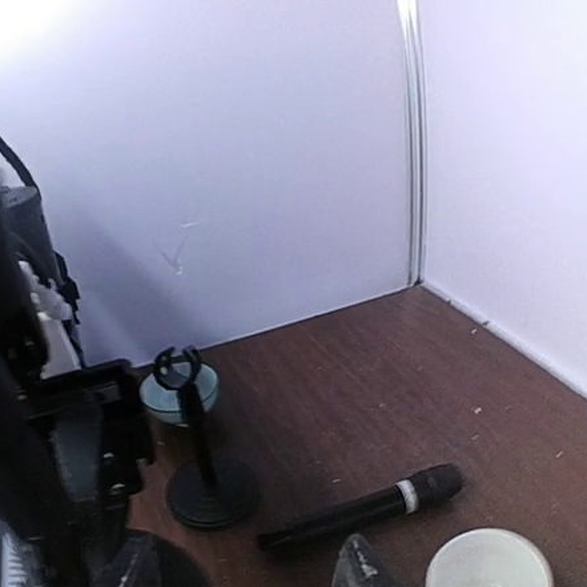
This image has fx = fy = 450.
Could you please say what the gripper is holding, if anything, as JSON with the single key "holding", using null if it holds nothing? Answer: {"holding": null}
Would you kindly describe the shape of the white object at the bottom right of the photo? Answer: The visible part of the white object looks round.
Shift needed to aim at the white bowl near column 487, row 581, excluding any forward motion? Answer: 23.9 centimetres to the right / 28.2 centimetres down.
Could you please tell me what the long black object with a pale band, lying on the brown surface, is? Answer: A microphone
